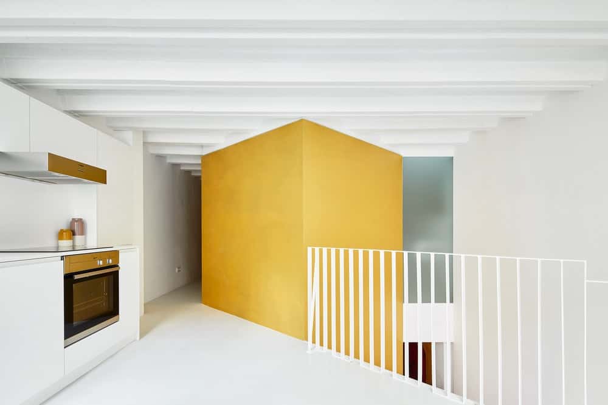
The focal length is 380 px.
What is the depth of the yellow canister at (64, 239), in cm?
361.1
